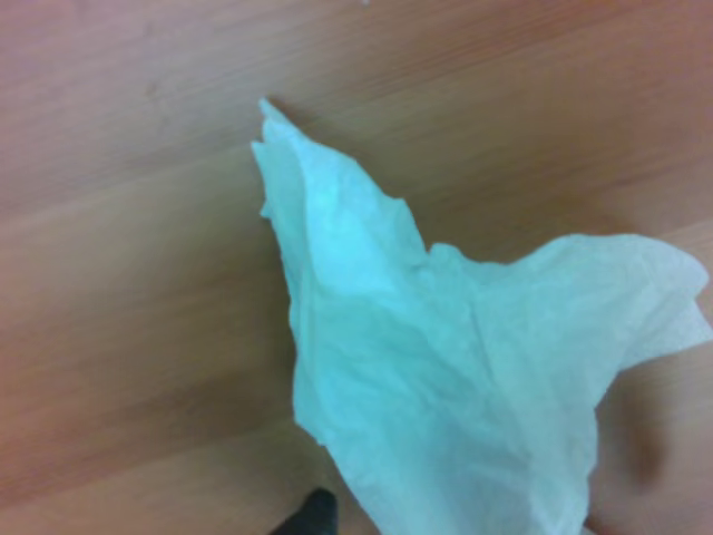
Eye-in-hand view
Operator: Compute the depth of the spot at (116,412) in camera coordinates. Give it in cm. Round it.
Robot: Close to 13 centimetres.
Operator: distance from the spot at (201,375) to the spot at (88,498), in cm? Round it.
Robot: Looks like 3 centimetres.
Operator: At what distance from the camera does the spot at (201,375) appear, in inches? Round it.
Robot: 5 inches or so.
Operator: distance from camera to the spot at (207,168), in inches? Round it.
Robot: I'd say 5 inches.
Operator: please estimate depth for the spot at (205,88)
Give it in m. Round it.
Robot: Close to 0.12 metres.
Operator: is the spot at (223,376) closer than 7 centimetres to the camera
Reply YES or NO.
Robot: NO
